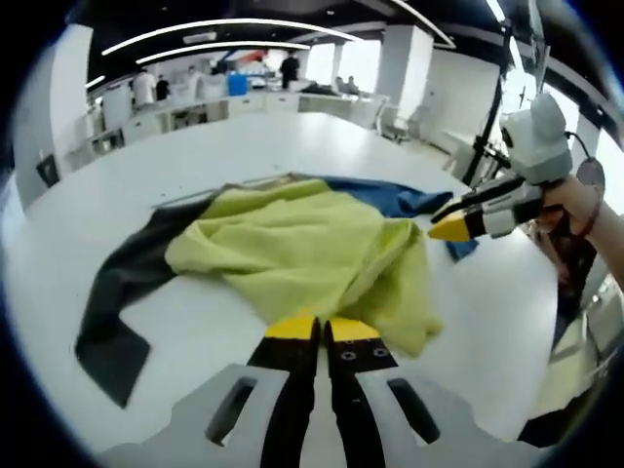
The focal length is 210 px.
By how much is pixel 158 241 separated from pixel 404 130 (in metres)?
3.404

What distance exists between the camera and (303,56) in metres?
4.408

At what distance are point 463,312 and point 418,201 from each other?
22.1cm

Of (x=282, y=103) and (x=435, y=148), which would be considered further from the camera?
(x=435, y=148)

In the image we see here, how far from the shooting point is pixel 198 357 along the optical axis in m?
0.127

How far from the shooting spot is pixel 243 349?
0.468 feet

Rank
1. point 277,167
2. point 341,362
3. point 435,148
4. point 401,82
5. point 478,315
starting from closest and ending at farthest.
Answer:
1. point 341,362
2. point 478,315
3. point 277,167
4. point 401,82
5. point 435,148

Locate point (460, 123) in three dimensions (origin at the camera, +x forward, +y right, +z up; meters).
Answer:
(3.139, 2.928, 2.199)

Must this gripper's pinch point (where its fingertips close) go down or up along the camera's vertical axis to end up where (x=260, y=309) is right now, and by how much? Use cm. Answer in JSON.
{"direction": "down", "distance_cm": 2.1}

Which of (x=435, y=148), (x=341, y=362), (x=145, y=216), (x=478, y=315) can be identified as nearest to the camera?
(x=341, y=362)

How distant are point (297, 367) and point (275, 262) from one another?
0.462 feet

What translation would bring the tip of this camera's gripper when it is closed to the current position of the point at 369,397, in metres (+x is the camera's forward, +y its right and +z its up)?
(-0.075, 0.019, -0.004)

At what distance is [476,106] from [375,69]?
2.437 metres

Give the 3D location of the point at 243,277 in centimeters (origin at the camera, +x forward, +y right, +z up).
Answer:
(18.4, -7.3, -4.6)

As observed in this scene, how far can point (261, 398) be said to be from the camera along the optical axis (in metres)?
0.047

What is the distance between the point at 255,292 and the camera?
176mm

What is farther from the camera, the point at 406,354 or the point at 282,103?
the point at 282,103

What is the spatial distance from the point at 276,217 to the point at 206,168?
24.5cm

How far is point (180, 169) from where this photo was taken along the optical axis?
0.367m

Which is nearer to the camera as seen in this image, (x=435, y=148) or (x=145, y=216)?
(x=145, y=216)

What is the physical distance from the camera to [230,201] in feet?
0.844

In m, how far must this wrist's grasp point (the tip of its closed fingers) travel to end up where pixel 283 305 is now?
0.049

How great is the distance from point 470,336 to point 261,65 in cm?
628.3

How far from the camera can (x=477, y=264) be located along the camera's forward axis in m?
0.248

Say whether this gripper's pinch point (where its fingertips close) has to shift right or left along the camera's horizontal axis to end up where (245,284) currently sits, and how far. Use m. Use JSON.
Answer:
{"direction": "left", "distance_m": 0.067}

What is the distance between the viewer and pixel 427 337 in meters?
0.163

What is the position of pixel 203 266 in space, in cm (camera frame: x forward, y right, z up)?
(18.2, -11.7, -3.8)
